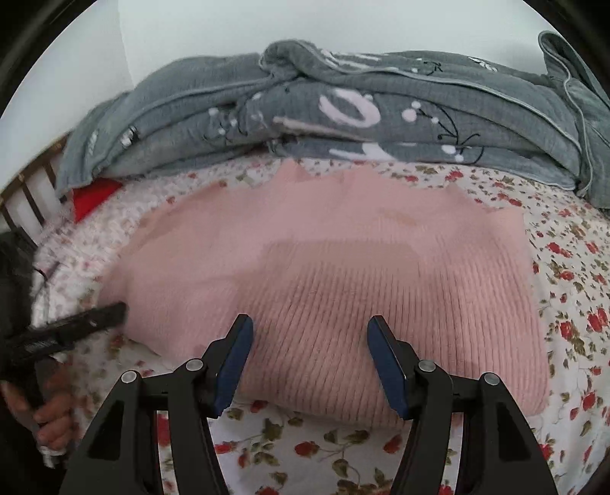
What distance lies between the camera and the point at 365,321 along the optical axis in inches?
4.78

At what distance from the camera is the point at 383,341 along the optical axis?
3.65 inches

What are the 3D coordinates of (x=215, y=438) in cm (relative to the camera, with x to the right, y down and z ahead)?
(-5.1, 9.7, 9.2)

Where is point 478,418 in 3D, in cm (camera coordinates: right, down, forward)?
(5.2, 4.9, 4.6)

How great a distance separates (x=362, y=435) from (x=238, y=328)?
3.14 inches

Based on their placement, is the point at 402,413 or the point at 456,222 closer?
the point at 402,413

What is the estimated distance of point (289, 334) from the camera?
12.2 cm

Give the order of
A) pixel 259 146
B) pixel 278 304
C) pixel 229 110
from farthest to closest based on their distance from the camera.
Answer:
1. pixel 259 146
2. pixel 229 110
3. pixel 278 304

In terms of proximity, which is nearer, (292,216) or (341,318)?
(341,318)

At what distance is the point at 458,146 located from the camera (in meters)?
0.277

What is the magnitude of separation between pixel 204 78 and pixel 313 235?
0.455m

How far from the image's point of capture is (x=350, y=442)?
8.7 cm

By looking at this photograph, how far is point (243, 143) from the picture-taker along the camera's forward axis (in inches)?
15.90

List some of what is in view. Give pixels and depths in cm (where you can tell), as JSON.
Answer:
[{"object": "floral sheet", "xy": [572, 289]}, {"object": "ribbed pink sweater", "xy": [343, 274], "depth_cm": 14.7}]

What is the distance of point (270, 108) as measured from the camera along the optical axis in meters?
0.324

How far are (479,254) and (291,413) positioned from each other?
148mm

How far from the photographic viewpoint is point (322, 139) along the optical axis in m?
0.353

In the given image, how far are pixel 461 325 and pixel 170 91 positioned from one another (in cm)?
59.9
